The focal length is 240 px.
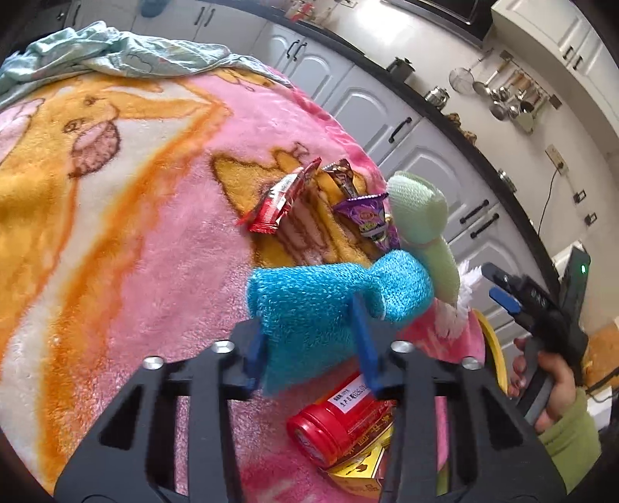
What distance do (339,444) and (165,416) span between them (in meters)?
0.080

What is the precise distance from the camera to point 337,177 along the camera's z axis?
0.250m

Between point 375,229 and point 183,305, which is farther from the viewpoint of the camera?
point 375,229

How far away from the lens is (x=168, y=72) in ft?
0.734

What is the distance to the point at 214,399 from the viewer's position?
0.053 metres

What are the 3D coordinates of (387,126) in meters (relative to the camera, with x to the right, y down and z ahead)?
(0.300, -0.460, 0.802)

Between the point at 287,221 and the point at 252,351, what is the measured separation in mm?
129

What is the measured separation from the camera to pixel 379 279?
0.535 ft

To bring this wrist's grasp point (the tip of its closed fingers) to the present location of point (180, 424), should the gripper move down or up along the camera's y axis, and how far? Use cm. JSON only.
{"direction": "down", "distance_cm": 4.8}

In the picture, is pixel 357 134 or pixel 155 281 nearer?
pixel 155 281

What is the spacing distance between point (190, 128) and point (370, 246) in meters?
0.219

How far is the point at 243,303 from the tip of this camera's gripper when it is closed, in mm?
38

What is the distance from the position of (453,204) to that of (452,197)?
2.6 centimetres

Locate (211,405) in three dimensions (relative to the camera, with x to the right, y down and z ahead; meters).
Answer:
(-0.027, 0.044, 0.050)

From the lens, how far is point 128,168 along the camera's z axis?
0.433 ft

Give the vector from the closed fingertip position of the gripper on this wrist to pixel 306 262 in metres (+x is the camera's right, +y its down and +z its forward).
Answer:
(-0.002, -0.022, 0.049)

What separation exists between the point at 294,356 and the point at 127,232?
0.385 feet

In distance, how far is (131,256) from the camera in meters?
0.107

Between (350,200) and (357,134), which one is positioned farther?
(357,134)

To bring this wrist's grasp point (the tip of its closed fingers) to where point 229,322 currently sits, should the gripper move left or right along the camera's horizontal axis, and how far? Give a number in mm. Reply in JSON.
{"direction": "left", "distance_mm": 44}

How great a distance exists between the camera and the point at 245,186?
19.0cm

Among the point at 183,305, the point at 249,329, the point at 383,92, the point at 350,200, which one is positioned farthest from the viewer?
the point at 383,92

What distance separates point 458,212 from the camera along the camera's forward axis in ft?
2.309

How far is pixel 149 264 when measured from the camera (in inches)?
4.41

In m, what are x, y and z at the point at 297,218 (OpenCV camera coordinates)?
(-0.010, -0.024, 0.203)

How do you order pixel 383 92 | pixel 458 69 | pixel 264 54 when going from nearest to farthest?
pixel 383 92, pixel 458 69, pixel 264 54

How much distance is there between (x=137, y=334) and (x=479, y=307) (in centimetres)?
95.9
